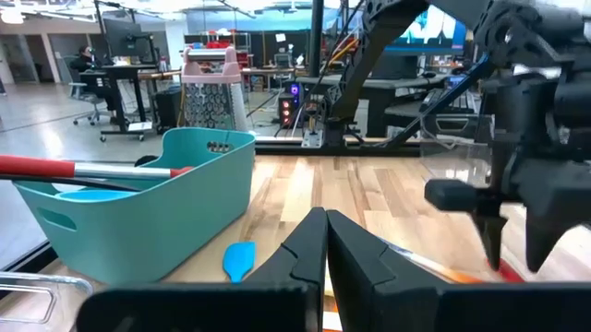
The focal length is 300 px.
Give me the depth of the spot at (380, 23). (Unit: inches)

roughly 19.1in

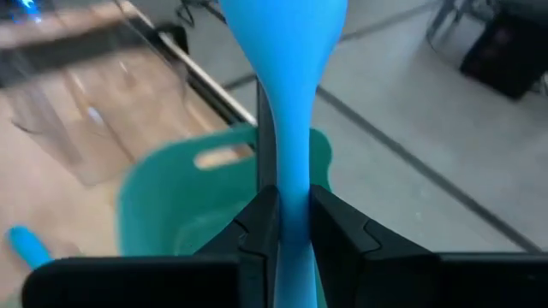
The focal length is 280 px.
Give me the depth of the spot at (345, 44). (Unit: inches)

roughly 91.9in

